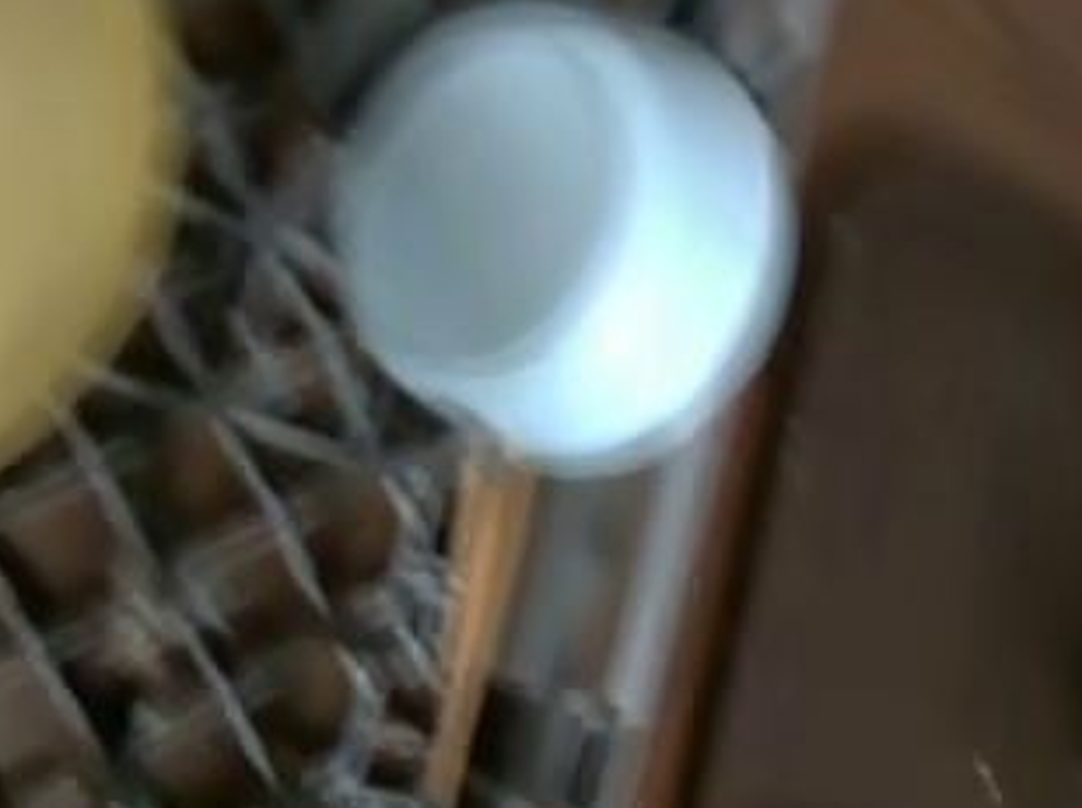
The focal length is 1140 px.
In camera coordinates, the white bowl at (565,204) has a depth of 26.2 centimetres.
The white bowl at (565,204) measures 12.0 centimetres across.
